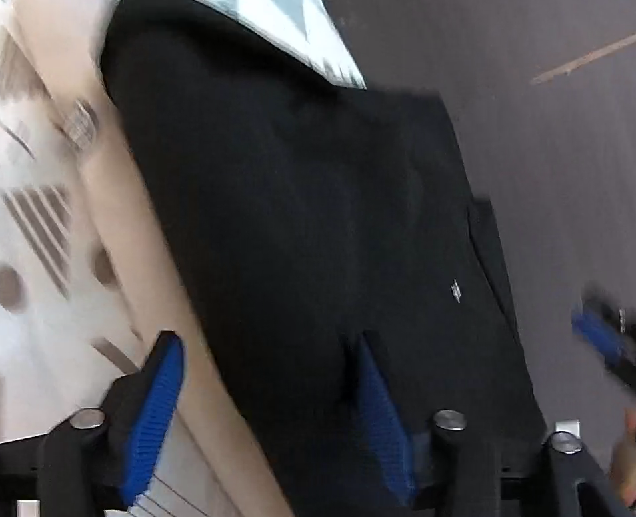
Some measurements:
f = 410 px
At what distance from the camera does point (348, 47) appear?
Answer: approx. 117.5 centimetres
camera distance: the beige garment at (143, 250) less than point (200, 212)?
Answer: nope
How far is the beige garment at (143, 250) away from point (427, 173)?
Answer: approx. 17.1 centimetres
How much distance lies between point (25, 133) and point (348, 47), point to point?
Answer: approx. 122.8 centimetres
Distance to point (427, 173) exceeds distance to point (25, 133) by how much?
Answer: approx. 10.4 centimetres
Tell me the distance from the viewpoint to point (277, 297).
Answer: approx. 12.2 centimetres
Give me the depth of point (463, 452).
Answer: approx. 7.0 centimetres
